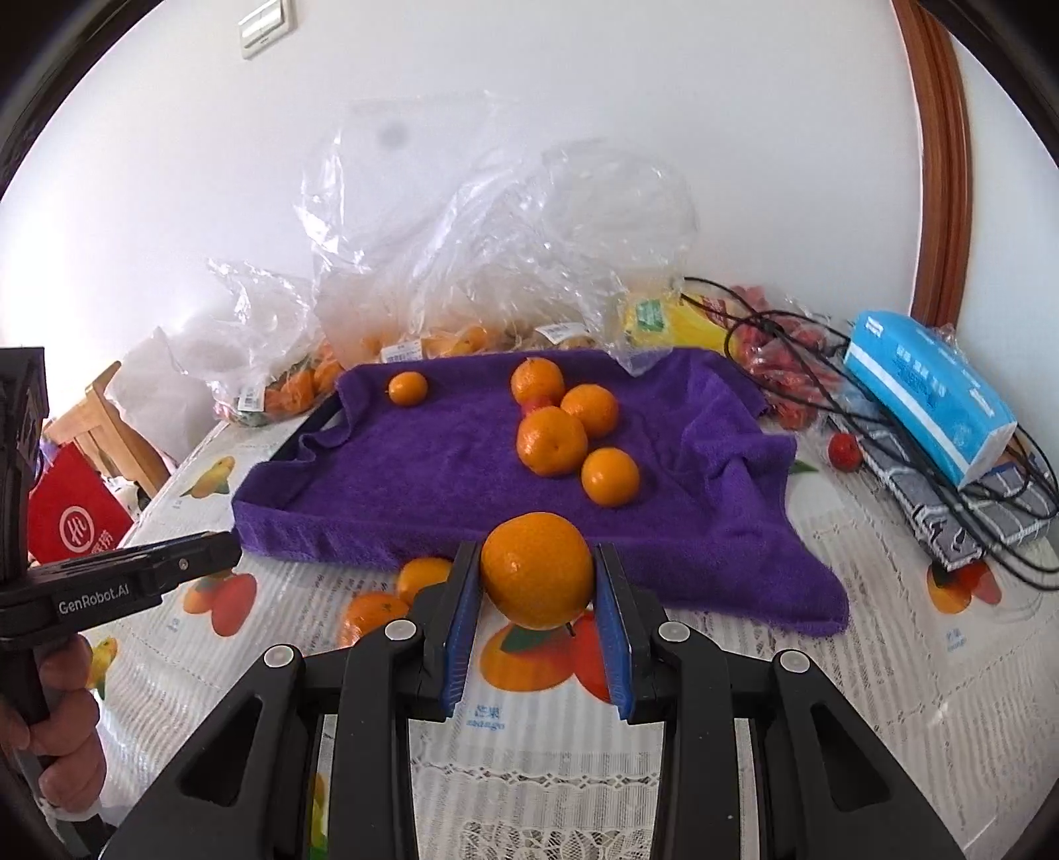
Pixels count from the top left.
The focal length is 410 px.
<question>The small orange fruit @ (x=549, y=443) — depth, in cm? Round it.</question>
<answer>Approx. 24 cm.</answer>
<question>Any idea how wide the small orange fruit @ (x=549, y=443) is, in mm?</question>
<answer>Approx. 43 mm.</answer>
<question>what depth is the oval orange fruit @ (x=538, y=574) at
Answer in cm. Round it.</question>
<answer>Approx. 10 cm.</answer>
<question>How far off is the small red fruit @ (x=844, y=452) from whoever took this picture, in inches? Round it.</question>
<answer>Approx. 9 in.</answer>
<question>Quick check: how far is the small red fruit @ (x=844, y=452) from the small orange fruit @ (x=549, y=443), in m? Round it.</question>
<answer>Approx. 0.20 m.</answer>
